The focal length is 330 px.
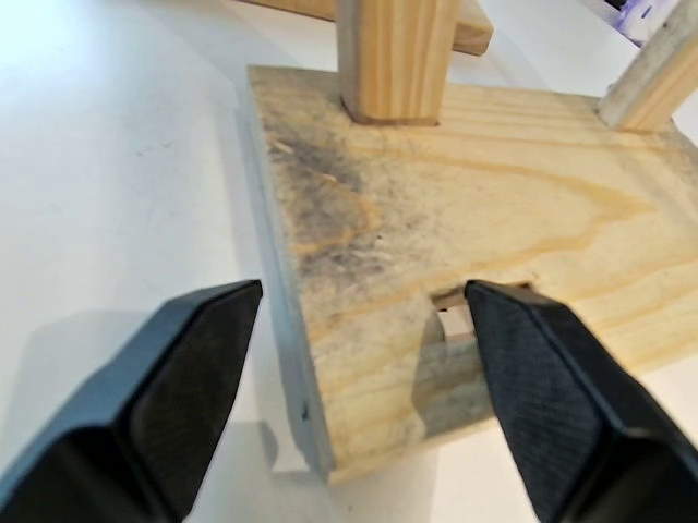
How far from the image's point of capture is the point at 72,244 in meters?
0.116

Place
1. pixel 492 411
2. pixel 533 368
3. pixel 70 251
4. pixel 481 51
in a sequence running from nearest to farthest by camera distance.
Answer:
pixel 533 368
pixel 492 411
pixel 70 251
pixel 481 51

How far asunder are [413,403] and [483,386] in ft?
0.070

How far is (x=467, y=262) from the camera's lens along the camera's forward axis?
11.3 cm

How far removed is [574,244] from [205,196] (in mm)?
150

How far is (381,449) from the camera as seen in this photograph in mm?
78

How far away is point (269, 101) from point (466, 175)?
0.087 m

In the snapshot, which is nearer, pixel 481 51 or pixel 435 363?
pixel 435 363

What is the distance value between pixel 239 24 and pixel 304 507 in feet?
0.871

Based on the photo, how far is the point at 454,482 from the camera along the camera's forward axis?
0.105 metres

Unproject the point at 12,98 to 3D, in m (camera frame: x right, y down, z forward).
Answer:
(-0.149, -0.078, 0.140)

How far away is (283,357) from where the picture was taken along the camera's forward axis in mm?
114

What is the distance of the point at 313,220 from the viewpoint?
0.108 metres

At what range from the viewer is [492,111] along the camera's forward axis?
17.0 cm

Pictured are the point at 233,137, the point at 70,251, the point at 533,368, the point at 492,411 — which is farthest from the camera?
the point at 233,137

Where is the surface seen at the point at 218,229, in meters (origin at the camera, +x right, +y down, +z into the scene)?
(-0.054, -0.020, 0.133)

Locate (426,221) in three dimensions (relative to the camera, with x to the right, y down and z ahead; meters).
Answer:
(0.026, -0.020, 0.118)

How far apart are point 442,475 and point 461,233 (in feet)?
0.265

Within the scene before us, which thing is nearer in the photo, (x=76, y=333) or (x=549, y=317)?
(x=549, y=317)

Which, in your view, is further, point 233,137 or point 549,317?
point 233,137

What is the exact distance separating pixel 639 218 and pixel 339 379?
0.157 metres

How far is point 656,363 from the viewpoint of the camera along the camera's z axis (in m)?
0.111

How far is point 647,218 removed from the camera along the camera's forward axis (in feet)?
0.496
